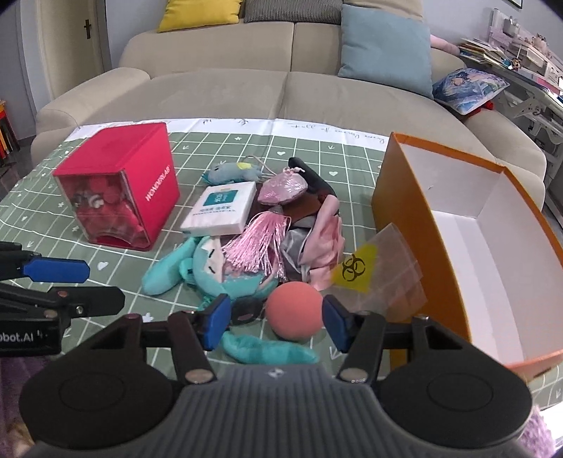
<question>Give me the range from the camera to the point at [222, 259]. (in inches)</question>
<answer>10.4 inches</answer>
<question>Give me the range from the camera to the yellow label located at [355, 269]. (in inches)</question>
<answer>9.8 inches</answer>
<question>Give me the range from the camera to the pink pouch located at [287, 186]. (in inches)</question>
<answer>12.5 inches</answer>
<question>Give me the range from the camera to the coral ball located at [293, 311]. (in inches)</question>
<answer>8.7 inches</answer>
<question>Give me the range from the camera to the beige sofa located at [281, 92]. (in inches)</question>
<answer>30.9 inches</answer>
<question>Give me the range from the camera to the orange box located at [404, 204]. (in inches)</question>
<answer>9.9 inches</answer>
